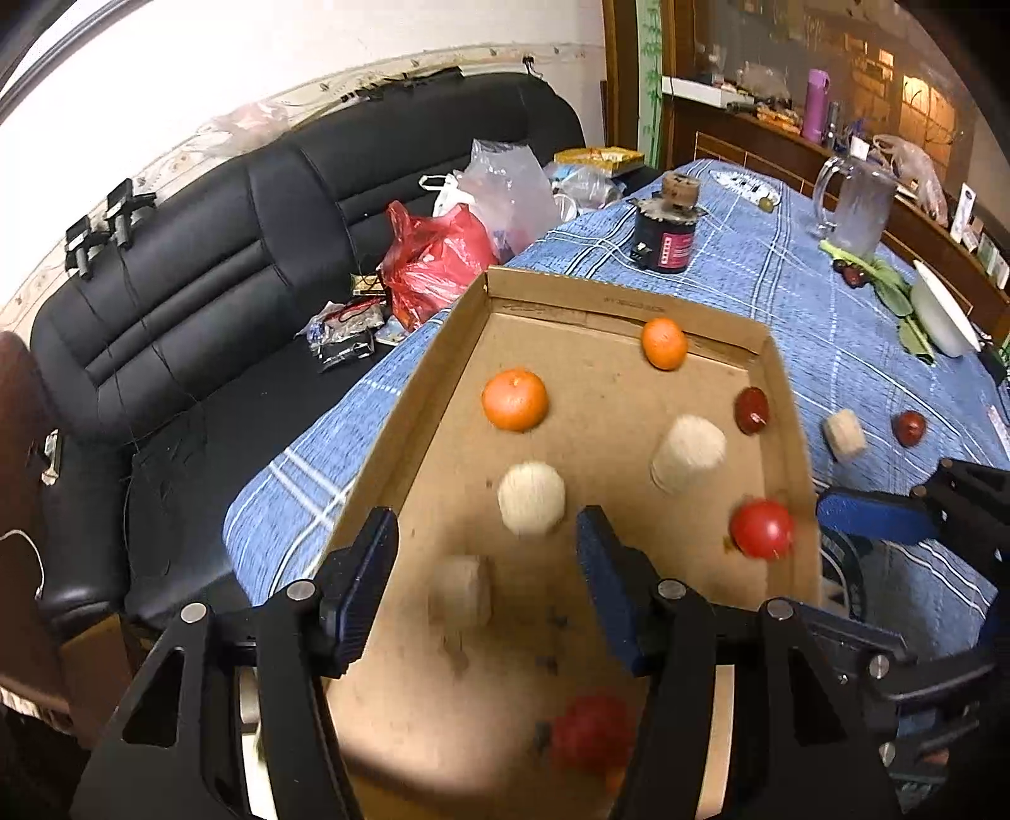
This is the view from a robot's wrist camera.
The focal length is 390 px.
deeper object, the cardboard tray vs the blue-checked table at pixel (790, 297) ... the blue-checked table
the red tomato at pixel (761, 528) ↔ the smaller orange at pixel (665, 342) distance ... 12.3 centimeters
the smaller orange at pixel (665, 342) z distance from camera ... 21.5 centimeters
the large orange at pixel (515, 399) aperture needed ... 3.4 centimeters
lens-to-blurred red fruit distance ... 9.7 centimeters
